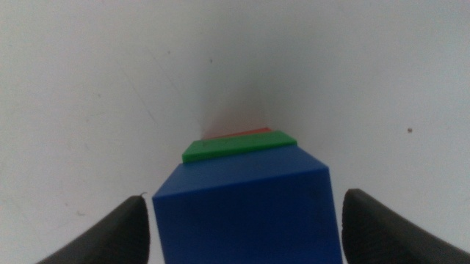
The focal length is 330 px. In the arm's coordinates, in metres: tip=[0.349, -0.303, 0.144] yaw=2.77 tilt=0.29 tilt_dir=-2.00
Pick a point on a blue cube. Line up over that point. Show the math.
Blue cube: pixel (246, 213)
Going straight down, the gripper lands at: (249, 213)
Offset right in the image: about -0.001 m
Offset up in the image: about 0.001 m
Image right, in the arm's axes = (cos(yaw), sin(yaw)) = (cos(2.77), sin(2.77)) = (-0.932, 0.363)
Image up, in the arm's axes = (-sin(yaw), cos(yaw)) = (-0.363, -0.932)
Move = offset right * image right + offset up * image up = -0.001 * (-0.932, 0.363) + 0.001 * (-0.363, -0.932) = (0.001, -0.001) m
New position = tip + move = (0.349, -0.303) + (0.001, -0.001) = (0.350, -0.304) m
Distance to move = sqrt(0.001^2 + (-0.001)^2) = 0.001 m
Lined up before moving (within 0.02 m)? 0.001 < 0.02, so yes
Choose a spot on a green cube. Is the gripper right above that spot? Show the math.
Green cube: pixel (239, 147)
Going straight down, the gripper lands at: (249, 213)
Offset right in the image: about -0.002 m
Offset up in the image: about 0.014 m
Image right, in the arm's axes = (cos(yaw), sin(yaw)) = (cos(2.77), sin(2.77)) = (-0.932, 0.363)
Image up, in the arm's axes = (-sin(yaw), cos(yaw)) = (-0.363, -0.932)
Move = offset right * image right + offset up * image up = -0.002 * (-0.932, 0.363) + 0.014 * (-0.363, -0.932) = (-0.003, -0.014) m
New position = tip + move = (0.349, -0.303) + (-0.003, -0.014) = (0.346, -0.317) m
Distance to move = sqrt((-0.003)^2 + (-0.014)^2) = 0.014 m
Lined up (within 0.02 m)? 0.014 < 0.02, so yes
